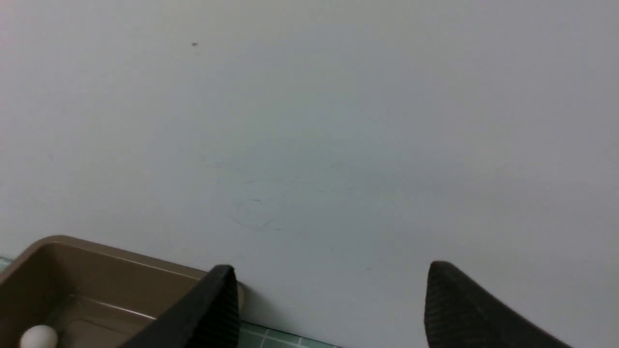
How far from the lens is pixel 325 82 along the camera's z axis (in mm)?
375

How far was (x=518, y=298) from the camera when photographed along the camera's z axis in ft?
1.54

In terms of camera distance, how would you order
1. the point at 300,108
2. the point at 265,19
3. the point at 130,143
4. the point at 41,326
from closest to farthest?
the point at 265,19 < the point at 300,108 < the point at 130,143 < the point at 41,326

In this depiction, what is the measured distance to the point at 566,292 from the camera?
447 millimetres

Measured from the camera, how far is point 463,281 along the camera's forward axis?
0.10m

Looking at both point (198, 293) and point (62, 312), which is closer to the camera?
point (198, 293)

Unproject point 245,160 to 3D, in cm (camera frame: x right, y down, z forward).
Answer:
(-7.7, -2.3, 45.9)

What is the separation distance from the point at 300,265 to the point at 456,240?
191 mm

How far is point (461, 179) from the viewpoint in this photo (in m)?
0.40

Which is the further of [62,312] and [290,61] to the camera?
[62,312]

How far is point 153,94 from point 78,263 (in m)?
0.32

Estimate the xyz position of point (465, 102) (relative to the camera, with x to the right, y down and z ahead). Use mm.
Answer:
(117, -63, 349)

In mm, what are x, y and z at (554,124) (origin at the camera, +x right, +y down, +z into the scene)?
(182, -44, 340)

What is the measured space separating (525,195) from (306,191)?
208 millimetres

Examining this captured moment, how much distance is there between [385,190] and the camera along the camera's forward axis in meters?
0.43

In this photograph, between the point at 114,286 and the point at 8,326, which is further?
the point at 114,286

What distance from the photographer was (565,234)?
402 millimetres

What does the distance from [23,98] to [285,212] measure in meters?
0.32

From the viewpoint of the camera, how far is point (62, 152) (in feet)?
1.75

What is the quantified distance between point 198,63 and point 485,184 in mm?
280

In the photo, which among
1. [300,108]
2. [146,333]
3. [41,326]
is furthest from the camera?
[41,326]

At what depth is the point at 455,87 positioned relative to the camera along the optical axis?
1.127ft

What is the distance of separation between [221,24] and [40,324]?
0.47m
